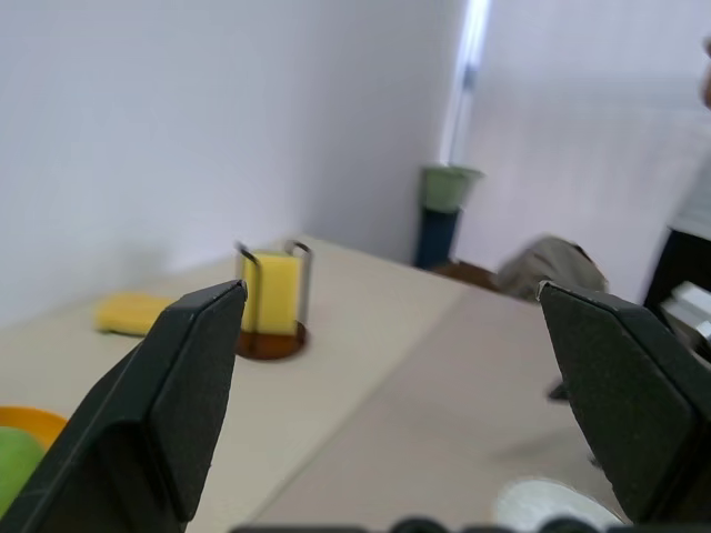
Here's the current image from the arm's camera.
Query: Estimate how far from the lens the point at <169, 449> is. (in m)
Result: 0.064 m
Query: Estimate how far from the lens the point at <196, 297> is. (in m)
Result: 0.088 m
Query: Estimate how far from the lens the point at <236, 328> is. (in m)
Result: 0.096 m
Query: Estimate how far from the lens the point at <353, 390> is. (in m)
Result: 0.463 m
